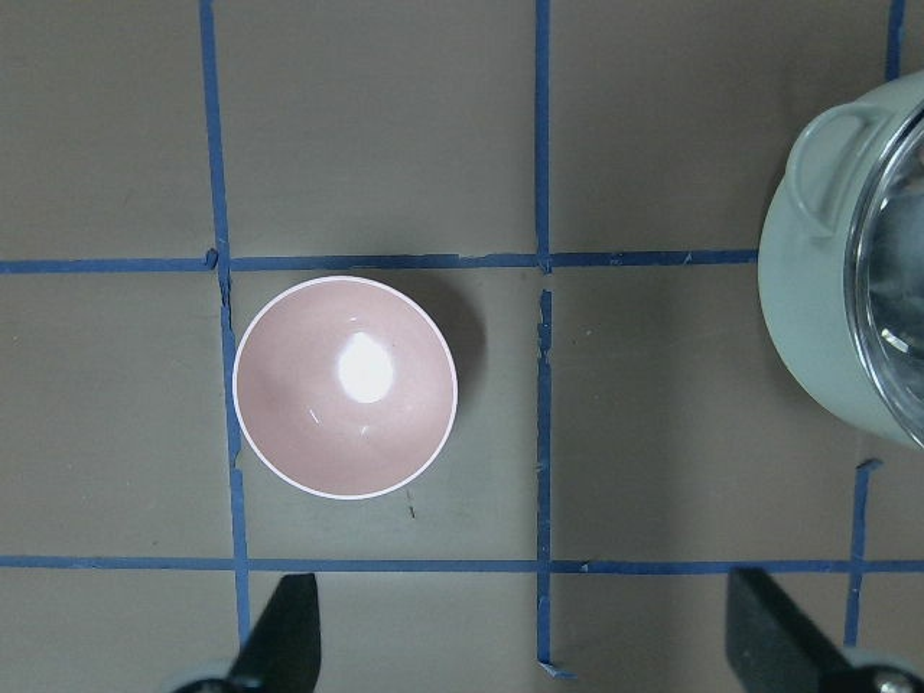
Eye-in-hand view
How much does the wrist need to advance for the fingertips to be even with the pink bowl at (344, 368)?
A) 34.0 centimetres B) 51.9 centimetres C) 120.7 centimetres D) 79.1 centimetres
A)
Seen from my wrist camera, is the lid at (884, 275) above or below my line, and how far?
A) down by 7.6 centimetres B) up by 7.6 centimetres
B)
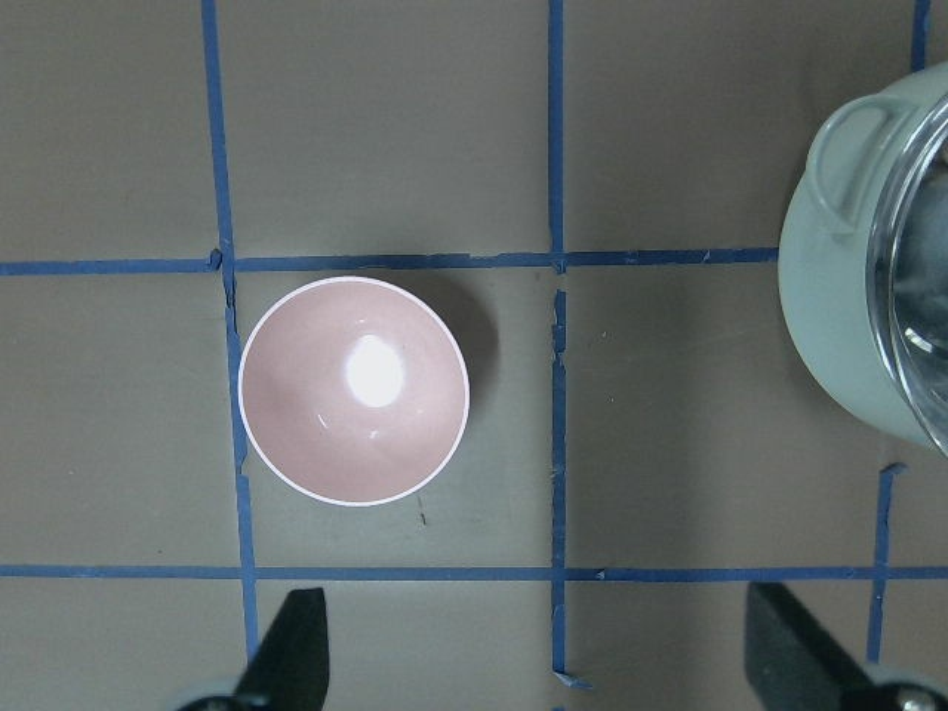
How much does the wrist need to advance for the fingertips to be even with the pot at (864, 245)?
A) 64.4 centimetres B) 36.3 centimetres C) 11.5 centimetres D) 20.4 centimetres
D)
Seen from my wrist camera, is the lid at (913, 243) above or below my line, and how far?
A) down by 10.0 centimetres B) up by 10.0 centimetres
B)
